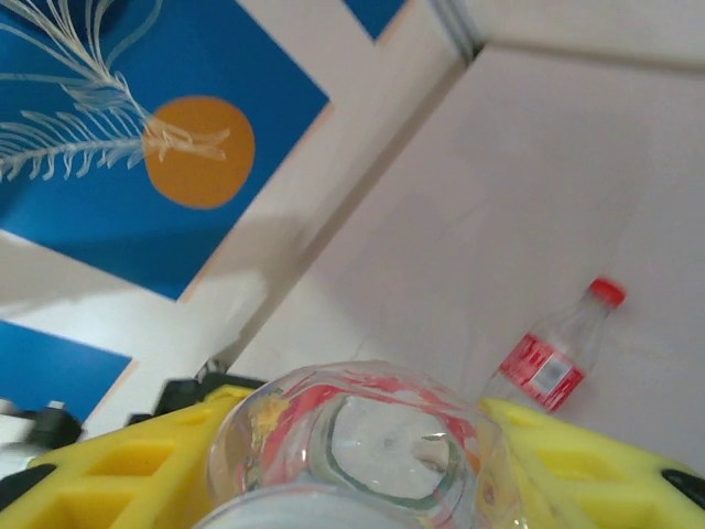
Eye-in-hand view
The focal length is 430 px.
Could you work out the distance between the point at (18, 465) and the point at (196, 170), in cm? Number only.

52.4

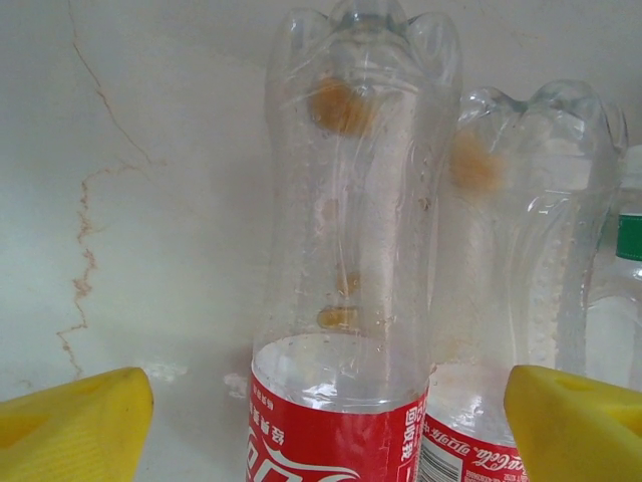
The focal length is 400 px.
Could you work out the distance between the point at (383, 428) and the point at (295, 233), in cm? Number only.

7.7

